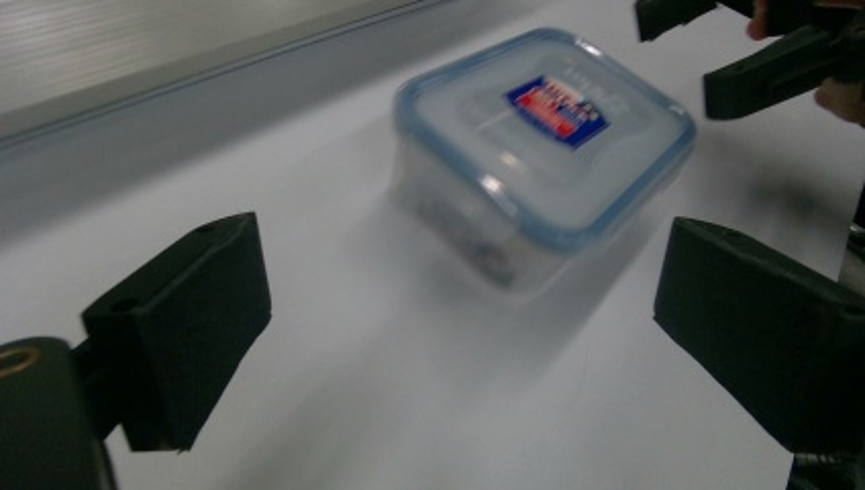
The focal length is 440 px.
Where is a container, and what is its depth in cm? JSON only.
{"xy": [545, 139], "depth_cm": 15.8}
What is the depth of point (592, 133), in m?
0.17
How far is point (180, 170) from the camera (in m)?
0.18
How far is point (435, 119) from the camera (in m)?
0.15
